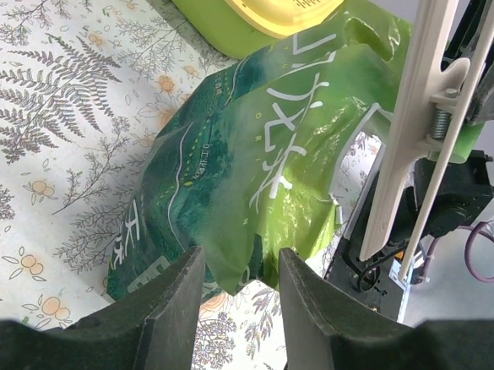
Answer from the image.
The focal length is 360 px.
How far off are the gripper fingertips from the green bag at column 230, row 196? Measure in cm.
3.9
